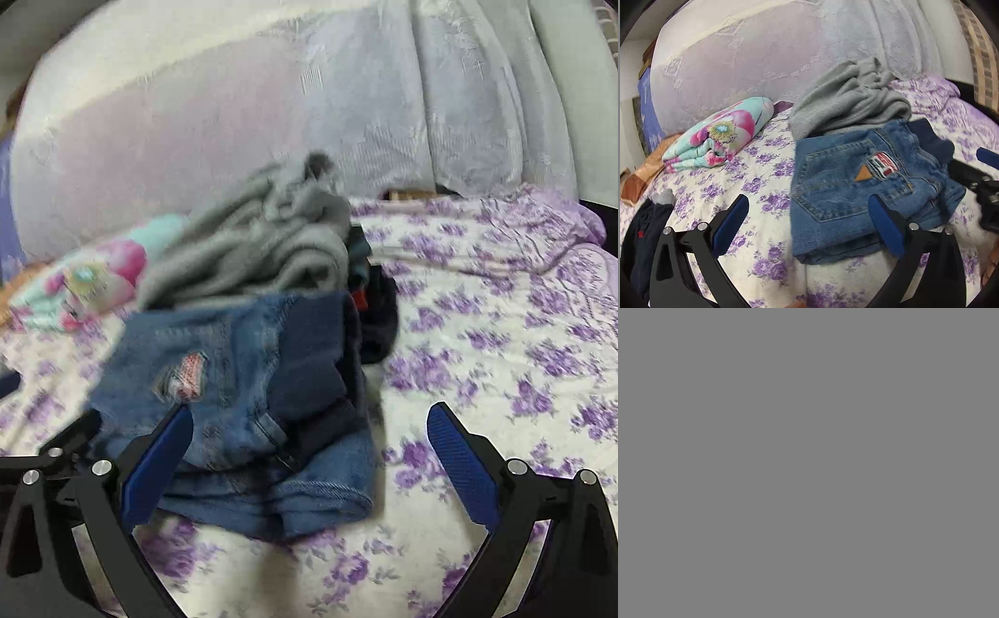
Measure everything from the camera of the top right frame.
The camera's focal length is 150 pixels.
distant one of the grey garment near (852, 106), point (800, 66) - Point (800, 66).
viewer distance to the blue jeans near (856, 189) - 0.148 metres.
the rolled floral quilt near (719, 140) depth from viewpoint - 0.323 metres.
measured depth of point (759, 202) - 0.217 metres.
